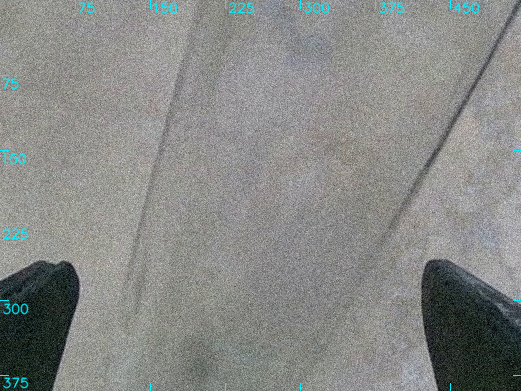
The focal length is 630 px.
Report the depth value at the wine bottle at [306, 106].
~31.1 cm
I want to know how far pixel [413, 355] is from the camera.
~28.0 cm
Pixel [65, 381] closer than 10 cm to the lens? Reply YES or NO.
NO
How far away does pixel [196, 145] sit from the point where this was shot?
~29.3 cm
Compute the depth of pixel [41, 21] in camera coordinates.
~30.2 cm
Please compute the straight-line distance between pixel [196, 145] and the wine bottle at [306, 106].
~5.9 cm
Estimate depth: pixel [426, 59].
~33.9 cm
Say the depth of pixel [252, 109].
~30.5 cm
